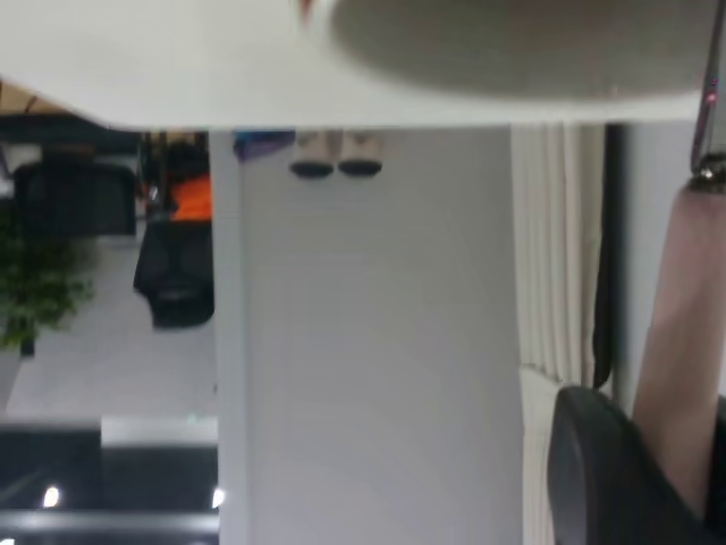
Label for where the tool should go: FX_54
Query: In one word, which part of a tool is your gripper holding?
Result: Handle
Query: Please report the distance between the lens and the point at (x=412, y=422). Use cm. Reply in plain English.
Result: I'd estimate 140 centimeters.
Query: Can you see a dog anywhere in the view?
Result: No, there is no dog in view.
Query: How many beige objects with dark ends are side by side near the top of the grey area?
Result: There are two of them.
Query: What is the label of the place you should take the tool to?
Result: FX_54
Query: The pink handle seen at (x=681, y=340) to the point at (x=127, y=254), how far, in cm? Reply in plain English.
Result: Estimated: 370 centimeters.
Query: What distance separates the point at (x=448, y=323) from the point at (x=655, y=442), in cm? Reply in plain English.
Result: My estimate is 128 centimeters.
